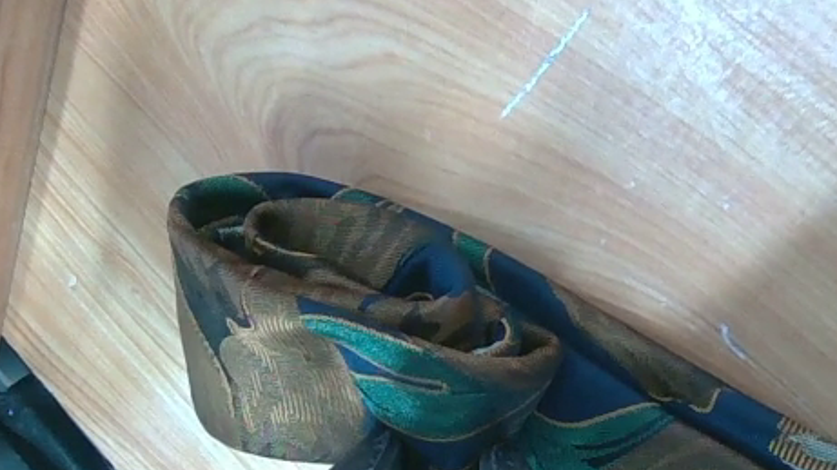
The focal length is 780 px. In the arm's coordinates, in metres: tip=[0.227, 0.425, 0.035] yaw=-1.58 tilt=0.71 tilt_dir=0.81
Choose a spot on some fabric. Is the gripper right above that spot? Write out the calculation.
Fabric: pixel (364, 320)
Spot straight below the gripper: (495, 403)
Gap right in the image ≈ -0.002 m
Gap up in the image ≈ 0.031 m
Image right, in the arm's axes = (cos(yaw), sin(yaw)) = (cos(-1.58), sin(-1.58)) = (-0.009, -1.000)
Image up, in the arm's axes = (-sin(yaw), cos(yaw)) = (1.000, -0.009)
Move = gap right × image right + gap up × image up = -0.002 × (-0.009, -1.000) + 0.031 × (1.000, -0.009) = (0.031, 0.002) m
New position = tip + move = (0.227, 0.425) + (0.031, 0.002) = (0.258, 0.427) m
Length of the move = √(0.031² + 0.002²) = 0.031 m
Lined up (within 0.02 m)? 0.031 ≥ 0.02, so no
